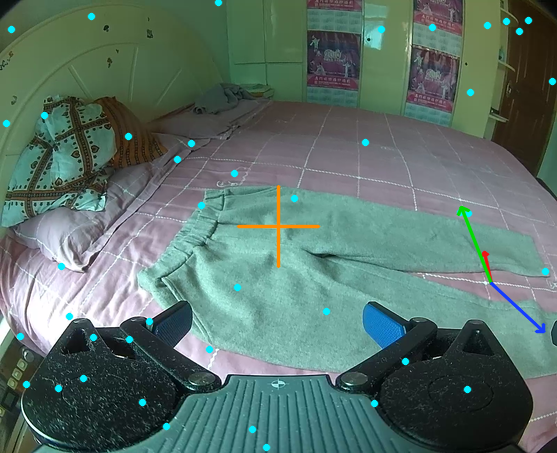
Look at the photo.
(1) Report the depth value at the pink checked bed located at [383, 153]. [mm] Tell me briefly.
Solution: Estimated at 794 mm.
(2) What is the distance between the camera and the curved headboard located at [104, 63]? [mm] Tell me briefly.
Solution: About 665 mm from the camera.
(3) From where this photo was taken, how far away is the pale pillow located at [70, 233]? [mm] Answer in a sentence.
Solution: I'd estimate 469 mm.
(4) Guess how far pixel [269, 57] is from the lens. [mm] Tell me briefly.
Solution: Depth: 1615 mm.
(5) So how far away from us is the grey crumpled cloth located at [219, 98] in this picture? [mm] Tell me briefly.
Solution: About 1179 mm from the camera.
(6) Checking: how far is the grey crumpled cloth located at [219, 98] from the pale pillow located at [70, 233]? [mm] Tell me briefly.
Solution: Best guess: 1032 mm.
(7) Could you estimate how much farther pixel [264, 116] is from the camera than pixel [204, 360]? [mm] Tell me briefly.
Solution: Roughly 819 mm.
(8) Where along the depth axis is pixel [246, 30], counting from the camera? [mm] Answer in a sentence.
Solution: That's 1488 mm.
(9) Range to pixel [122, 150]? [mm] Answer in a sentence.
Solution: Its depth is about 660 mm.
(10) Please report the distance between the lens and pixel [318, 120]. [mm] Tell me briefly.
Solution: Somewhere near 1080 mm.
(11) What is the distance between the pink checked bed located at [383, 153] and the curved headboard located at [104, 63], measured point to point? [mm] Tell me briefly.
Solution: 1121 mm
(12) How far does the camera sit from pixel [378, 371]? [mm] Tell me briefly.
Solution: About 64 mm from the camera.
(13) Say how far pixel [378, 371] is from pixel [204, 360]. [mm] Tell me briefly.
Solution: Approximately 314 mm.
